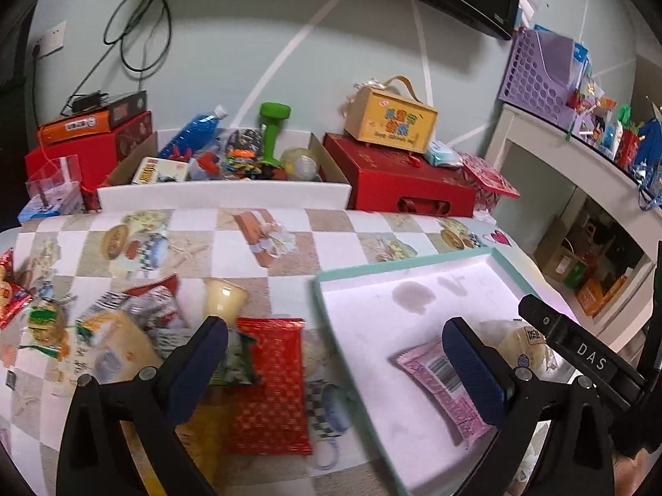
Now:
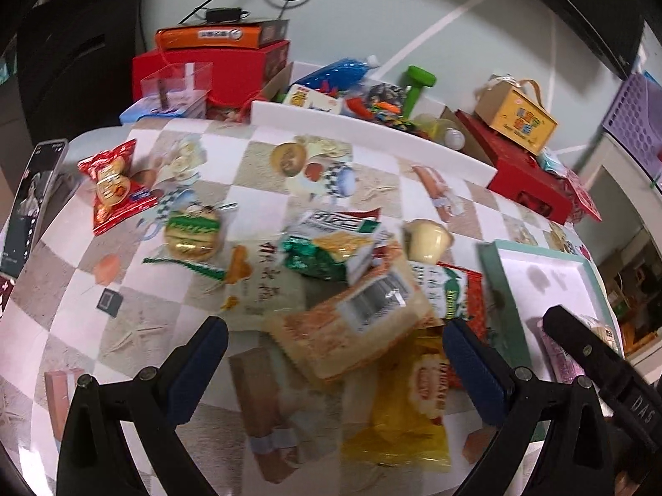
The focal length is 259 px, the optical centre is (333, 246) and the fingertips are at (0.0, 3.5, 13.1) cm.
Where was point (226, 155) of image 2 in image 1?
[72, 249]
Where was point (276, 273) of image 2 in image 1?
[84, 351]
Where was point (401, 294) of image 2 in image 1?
[112, 366]
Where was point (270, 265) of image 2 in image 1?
[81, 344]
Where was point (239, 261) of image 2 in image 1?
[63, 343]
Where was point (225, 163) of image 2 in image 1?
[71, 256]
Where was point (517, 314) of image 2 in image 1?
[344, 358]
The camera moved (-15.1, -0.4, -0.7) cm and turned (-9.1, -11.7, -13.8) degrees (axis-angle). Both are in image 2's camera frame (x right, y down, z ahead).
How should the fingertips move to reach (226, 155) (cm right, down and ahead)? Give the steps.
In image 1: (72, 249)
Lens distortion: too large to triangulate
Depth ≈ 25.9 cm
Right of the camera ≈ -11.9 cm
Down from the camera ≈ -10.1 cm
Offset = (right, down, depth) - fingertips = (-11.9, -10.1, 25.9) - (0.0, 3.5, 13.1) = (-11.9, -13.6, 12.8) cm
Between the fingers? no
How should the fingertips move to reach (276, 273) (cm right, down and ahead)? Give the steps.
In image 1: (84, 351)
Lens distortion: too large to triangulate
Depth ≈ 18.2 cm
Right of the camera = (x - centre x) × depth / focal length = (276 - 333) × 18.2 / 259 = -4.0 cm
Down from the camera = (y - centre y) × depth / focal length = (273 - 246) × 18.2 / 259 = 1.9 cm
Offset = (right, down, depth) - fingertips = (-4.0, 1.9, 18.2) - (0.0, 3.5, 13.1) = (-4.0, -1.6, 5.1) cm
Between the fingers? no
